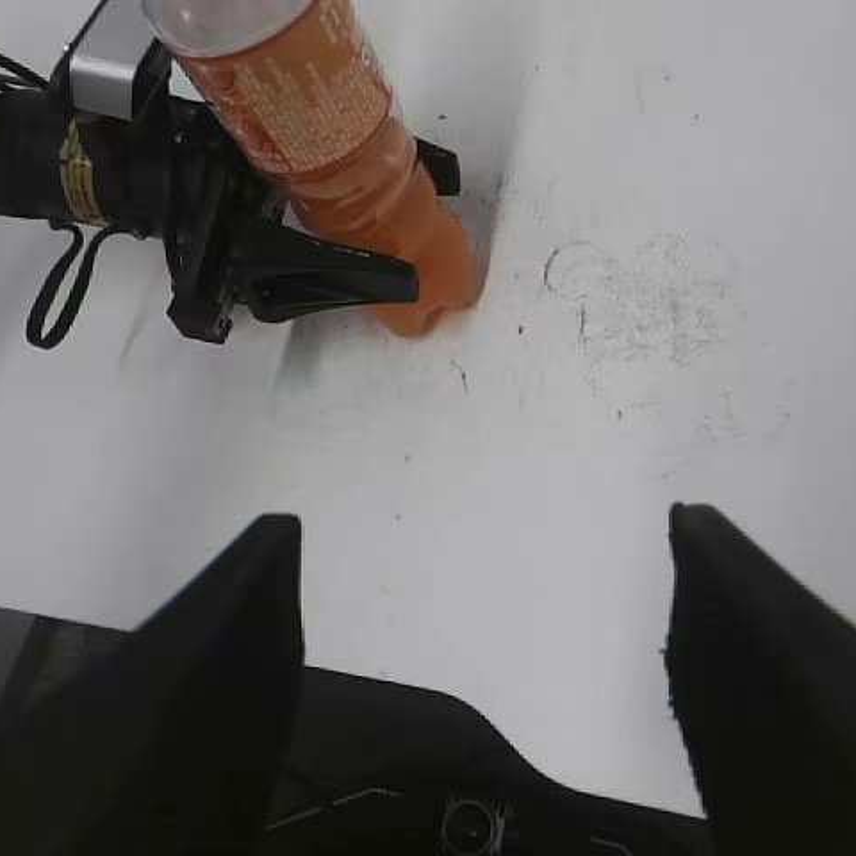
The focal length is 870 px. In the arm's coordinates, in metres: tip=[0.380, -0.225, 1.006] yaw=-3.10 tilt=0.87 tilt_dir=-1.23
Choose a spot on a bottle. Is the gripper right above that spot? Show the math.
Bottle: pixel (321, 136)
Spot straight below the gripper: (681, 687)
Error right in the image ≈ -0.081 m
Error up in the image ≈ 0.162 m
Image right, in the arm's axes = (cos(yaw), sin(yaw)) = (cos(-3.10), sin(-3.10)) = (-0.999, -0.042)
Image up, in the arm's axes = (-sin(yaw), cos(yaw)) = (0.042, -0.999)
Move = error right × image right + error up × image up = -0.081 × (-0.999, -0.042) + 0.162 × (0.042, -0.999) = (0.088, -0.158) m
Target = tip + move = (0.380, -0.225) + (0.088, -0.158) = (0.468, -0.383) m
Length of the move = √(0.088² + (-0.158)²) = 0.181 m
Lined up (within 0.02 m)? 0.181 ≥ 0.02, so no
